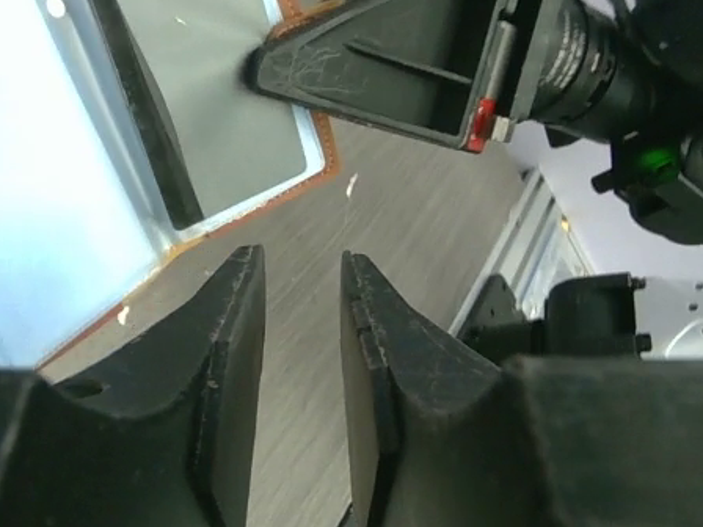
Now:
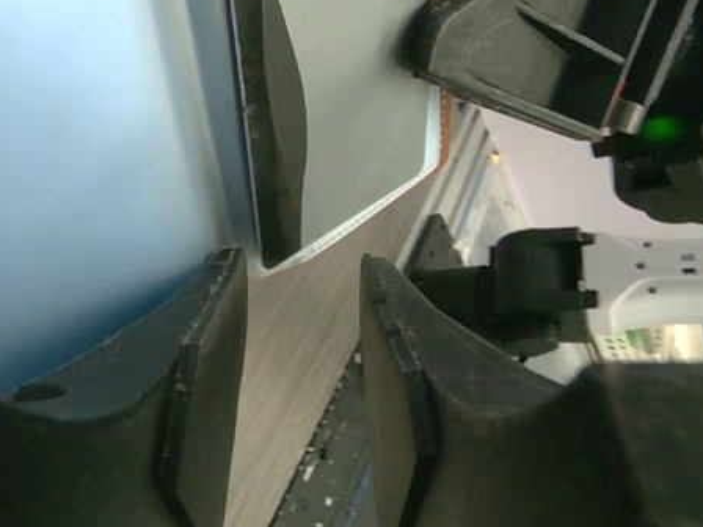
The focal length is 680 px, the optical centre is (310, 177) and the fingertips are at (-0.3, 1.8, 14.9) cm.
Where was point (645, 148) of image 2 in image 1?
[635, 175]
